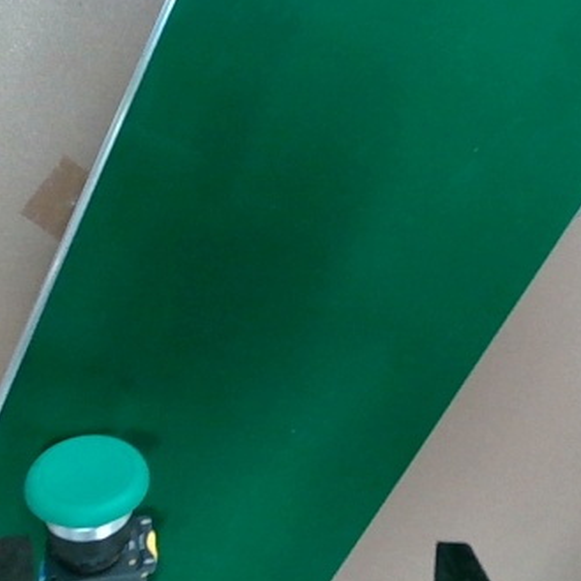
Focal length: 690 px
Would the green-capped button at (87, 482) make it through a 5.7 cm-wide passage? yes
What's the distance from my viewpoint to the green-capped button at (87, 482) in centimetres? 21.5 cm
